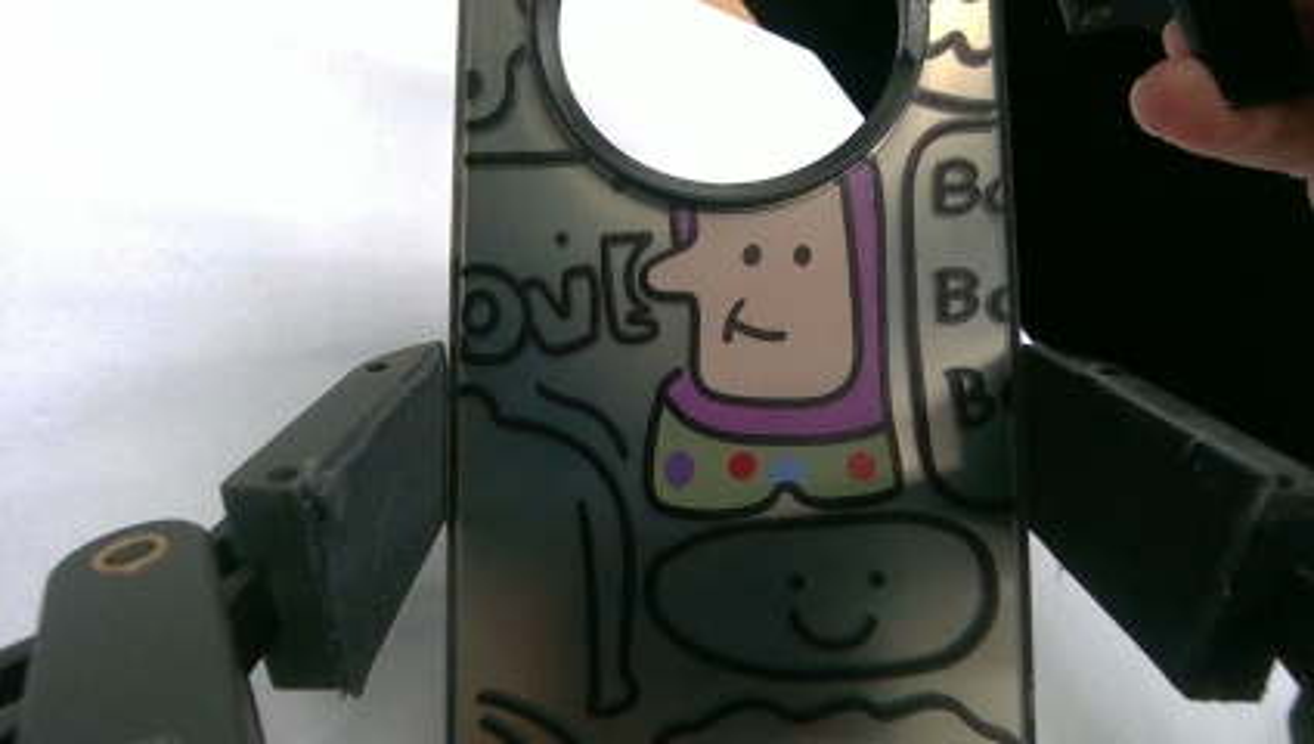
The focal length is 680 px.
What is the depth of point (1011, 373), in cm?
8.8
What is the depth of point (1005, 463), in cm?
8.7
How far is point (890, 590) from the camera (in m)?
0.086
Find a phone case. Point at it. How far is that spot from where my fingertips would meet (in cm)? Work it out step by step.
Where the fingertips would meet: pixel (716, 384), depth ≈ 11.2 cm
Phone case: pixel (736, 540), depth ≈ 8.8 cm
Forward = object depth − fingertip depth = 8.8 − 11.2 = -2.4 cm
Right of the fingertips ≈ 0.0 cm
Down from the fingertips ≈ 2.0 cm
Straight-line distance = √(forward² + right² + down²) = √((-2.4)² + 0.0² + 2.0²) = 3.1 cm
